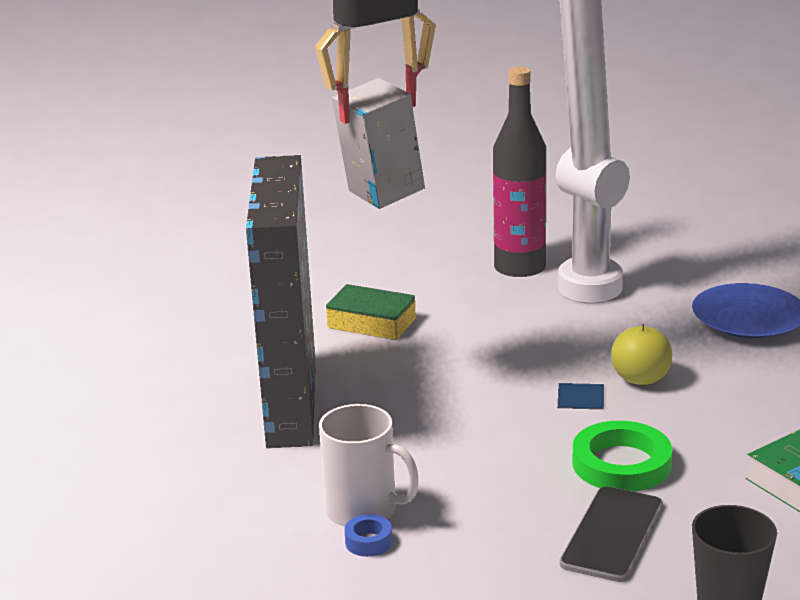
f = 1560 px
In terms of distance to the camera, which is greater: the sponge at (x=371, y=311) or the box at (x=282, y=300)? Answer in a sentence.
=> Between the sponge at (x=371, y=311) and the box at (x=282, y=300), the greater distance from the camera belongs to the sponge.
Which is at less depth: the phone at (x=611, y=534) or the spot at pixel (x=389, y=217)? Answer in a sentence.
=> The nearer to the camera, of the phone at (x=611, y=534) and the spot at pixel (x=389, y=217), is the phone at (x=611, y=534).
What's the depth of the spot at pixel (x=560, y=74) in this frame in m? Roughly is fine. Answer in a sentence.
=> In this image, the depth of the spot at pixel (x=560, y=74) is roughly 3.0 metres.
